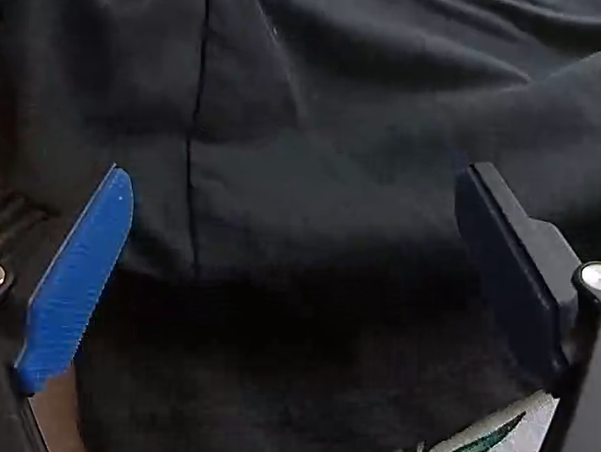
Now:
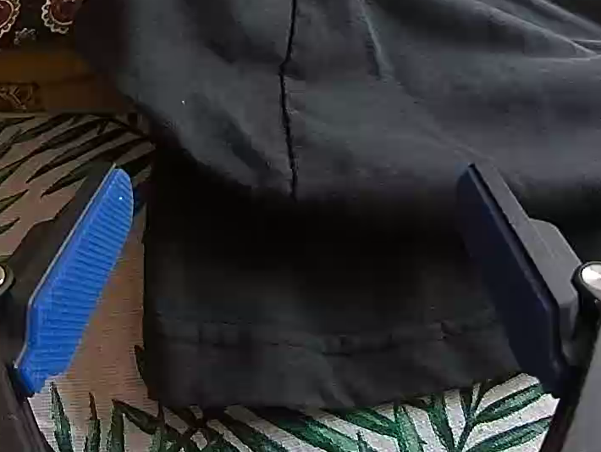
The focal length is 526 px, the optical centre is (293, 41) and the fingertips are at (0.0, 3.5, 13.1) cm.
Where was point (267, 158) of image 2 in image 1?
[166, 242]
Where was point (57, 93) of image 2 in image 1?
out of view
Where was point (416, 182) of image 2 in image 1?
[333, 245]
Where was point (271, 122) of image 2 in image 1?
[173, 200]
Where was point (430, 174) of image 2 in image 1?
[349, 234]
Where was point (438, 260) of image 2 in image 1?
[373, 325]
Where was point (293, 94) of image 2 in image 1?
[200, 162]
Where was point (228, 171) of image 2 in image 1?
[127, 260]
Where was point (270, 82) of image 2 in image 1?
[174, 154]
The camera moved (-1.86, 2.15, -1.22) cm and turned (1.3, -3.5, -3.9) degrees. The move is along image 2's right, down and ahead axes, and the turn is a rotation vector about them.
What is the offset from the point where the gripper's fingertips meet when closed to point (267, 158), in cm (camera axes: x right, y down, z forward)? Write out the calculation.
Match in image 1: (166, 242)
Lens distortion: too large to triangulate
Depth ≈ 13.7 cm
Right of the camera = (x - centre x) · depth / focal length = (267 - 293) · 13.7 / 526 = -0.7 cm
Down from the camera = (y - centre y) · depth / focal length = (158 - 41) · 13.7 / 526 = 3.0 cm
From the fingertips = (right, down, depth) - fingertips = (-0.7, 3.0, 13.7) - (0.0, 3.5, 13.1) = (-0.7, -0.5, 0.6) cm
Between the fingers? maybe
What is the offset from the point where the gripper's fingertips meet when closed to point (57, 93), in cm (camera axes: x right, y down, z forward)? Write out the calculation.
Match in image 1: out of view, so can't triangulate
Depth ≈ 17.2 cm
Right of the camera ≈ -8.3 cm
Down from the camera ≈ 1.8 cm
From the fingertips = (right, down, depth) - fingertips = (-8.3, 1.8, 17.2) - (0.0, 3.5, 13.1) = (-8.3, -1.7, 4.1) cm
Between the fingers? no
